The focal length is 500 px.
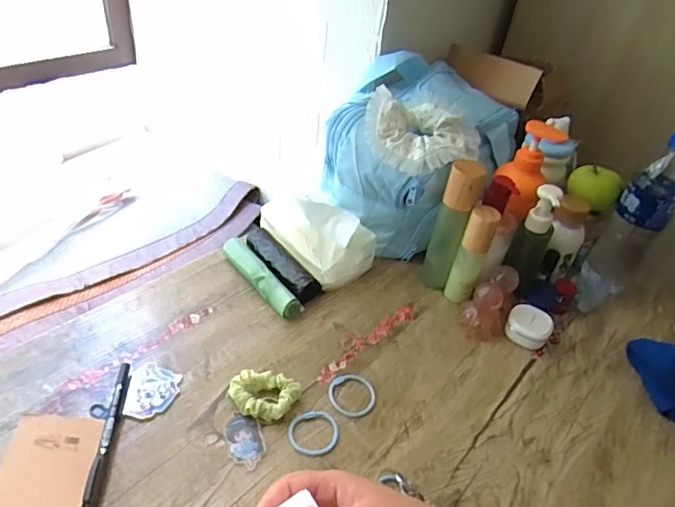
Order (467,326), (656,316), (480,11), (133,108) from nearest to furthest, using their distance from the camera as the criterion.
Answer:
(467,326)
(656,316)
(480,11)
(133,108)

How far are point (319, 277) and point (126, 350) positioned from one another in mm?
234

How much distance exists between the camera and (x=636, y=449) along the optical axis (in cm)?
51.9

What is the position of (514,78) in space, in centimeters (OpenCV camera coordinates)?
(28.2, -28.0, 79.5)

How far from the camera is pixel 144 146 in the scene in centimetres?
127.1

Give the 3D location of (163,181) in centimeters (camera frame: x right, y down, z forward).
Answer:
(-45.8, -19.0, 131.5)

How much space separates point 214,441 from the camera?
18.53 inches

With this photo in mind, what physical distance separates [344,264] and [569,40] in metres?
0.59

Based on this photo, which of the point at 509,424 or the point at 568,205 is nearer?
the point at 509,424

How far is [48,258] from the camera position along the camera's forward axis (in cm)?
88.4

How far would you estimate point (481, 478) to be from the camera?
1.555ft

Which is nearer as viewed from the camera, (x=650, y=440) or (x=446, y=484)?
(x=446, y=484)

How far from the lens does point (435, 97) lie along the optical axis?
0.67 meters

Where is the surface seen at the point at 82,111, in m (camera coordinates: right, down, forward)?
(-0.593, -0.330, 1.157)

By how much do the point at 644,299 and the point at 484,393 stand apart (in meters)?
0.33

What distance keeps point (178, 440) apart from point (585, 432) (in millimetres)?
416

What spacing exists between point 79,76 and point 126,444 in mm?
961

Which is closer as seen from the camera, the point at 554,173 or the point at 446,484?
the point at 446,484

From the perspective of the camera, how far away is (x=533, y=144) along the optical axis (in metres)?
0.64

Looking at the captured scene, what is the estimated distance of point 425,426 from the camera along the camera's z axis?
51.0cm

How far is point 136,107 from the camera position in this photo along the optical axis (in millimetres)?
1224

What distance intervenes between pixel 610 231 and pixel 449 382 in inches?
13.00

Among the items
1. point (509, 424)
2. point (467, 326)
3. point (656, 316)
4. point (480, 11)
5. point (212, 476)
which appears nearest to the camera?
point (212, 476)
